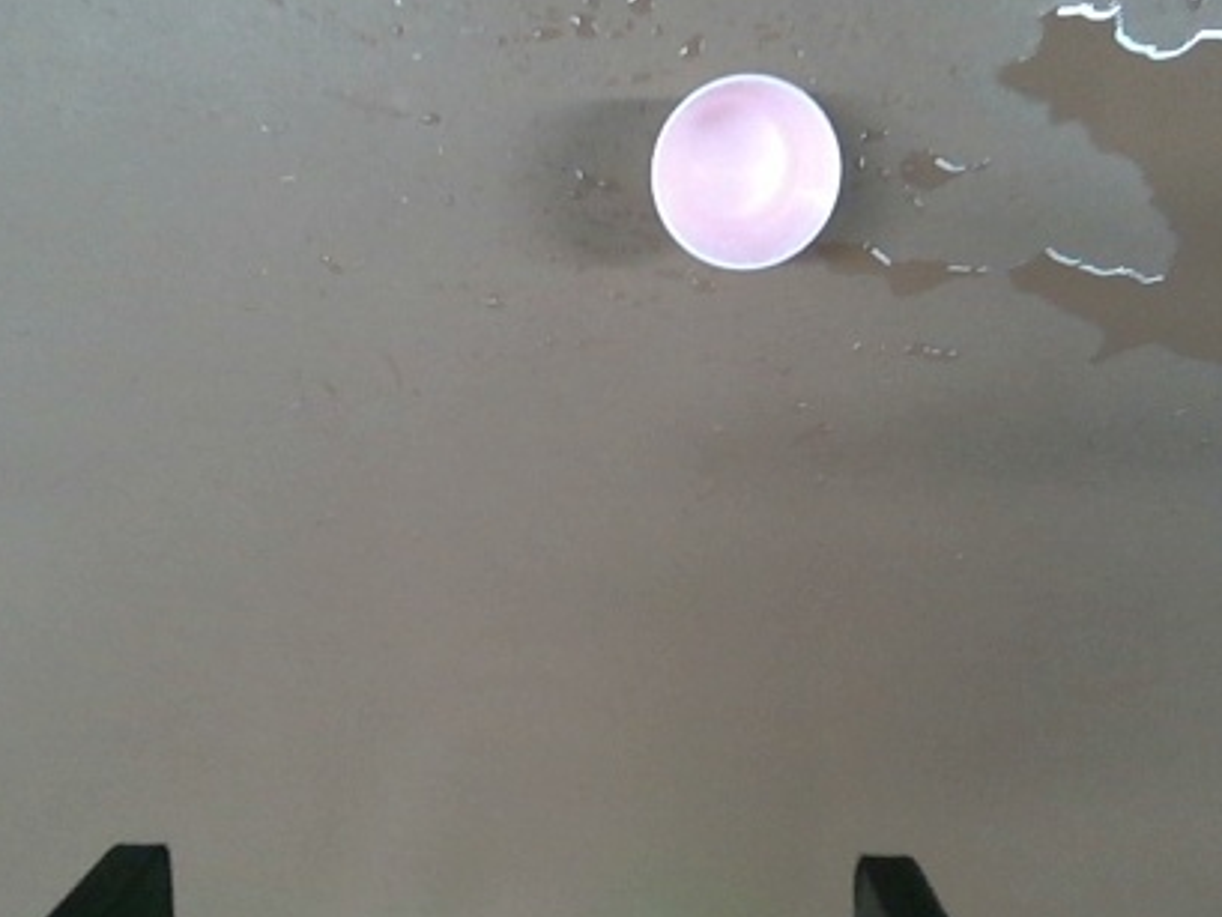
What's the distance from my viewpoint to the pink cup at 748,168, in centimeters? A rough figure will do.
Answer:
50 centimeters
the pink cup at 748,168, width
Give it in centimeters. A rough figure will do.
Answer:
8 centimeters
